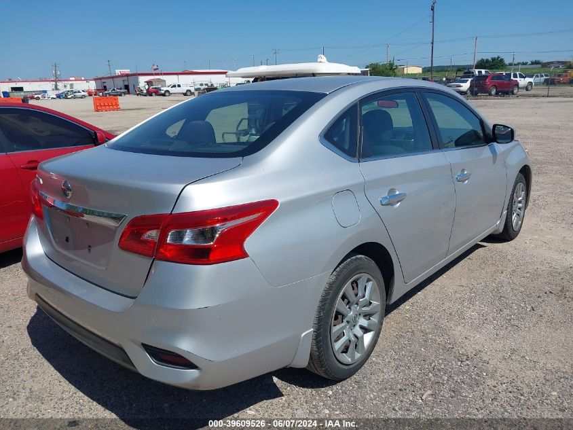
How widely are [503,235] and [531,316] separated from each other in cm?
162

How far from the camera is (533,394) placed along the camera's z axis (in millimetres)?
2700

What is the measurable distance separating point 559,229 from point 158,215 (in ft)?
16.3

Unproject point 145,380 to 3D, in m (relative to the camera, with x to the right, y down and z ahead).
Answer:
(-0.83, 0.97, 2.89)

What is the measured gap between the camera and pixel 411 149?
328cm

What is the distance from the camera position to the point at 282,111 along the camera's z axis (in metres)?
2.85

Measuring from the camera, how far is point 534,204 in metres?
6.53

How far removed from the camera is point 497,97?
37.5m

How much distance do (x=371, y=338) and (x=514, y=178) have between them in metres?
2.65

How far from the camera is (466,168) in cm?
370

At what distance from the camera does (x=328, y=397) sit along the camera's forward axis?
2707 millimetres

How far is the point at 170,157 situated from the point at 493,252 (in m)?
3.60

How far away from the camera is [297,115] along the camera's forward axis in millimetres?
2713

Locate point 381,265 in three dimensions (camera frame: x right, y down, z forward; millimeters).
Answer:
(588, 316, 3039)

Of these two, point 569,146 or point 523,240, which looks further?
point 569,146

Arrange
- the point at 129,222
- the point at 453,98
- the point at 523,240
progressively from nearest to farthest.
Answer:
the point at 129,222
the point at 453,98
the point at 523,240

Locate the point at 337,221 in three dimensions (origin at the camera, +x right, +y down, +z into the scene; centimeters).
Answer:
(26, 3, 249)

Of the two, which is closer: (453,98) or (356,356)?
(356,356)

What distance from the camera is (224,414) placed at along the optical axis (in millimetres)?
2590

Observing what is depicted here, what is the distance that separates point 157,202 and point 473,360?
7.12ft

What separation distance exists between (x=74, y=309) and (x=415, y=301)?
8.27 ft

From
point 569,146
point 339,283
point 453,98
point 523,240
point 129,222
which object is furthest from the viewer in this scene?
point 569,146

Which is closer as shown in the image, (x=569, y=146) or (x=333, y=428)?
(x=333, y=428)
